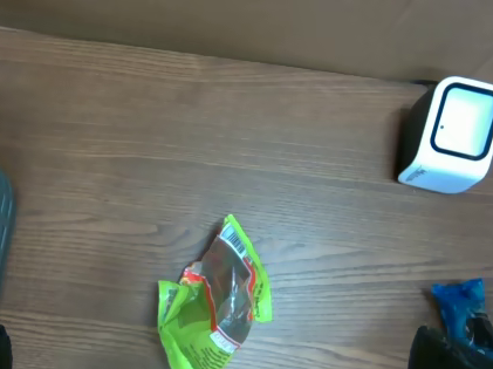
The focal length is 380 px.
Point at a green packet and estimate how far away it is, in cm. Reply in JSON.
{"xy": [212, 303], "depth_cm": 40.5}
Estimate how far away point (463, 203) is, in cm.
51.1
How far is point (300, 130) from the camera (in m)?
0.53
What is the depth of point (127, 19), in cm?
50.7
